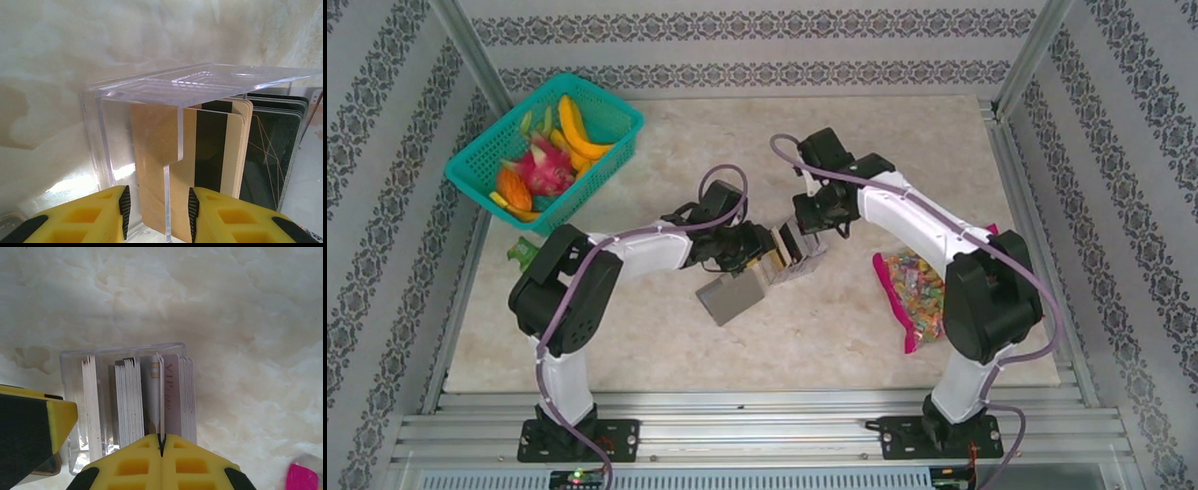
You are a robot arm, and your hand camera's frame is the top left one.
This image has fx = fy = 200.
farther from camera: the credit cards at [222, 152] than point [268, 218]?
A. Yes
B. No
A
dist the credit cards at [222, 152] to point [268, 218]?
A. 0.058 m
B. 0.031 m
B
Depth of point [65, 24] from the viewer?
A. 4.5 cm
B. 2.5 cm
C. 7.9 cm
C
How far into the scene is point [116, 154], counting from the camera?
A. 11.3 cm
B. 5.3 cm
A
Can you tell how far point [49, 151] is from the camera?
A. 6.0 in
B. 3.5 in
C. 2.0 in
B
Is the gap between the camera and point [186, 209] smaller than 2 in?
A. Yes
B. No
B
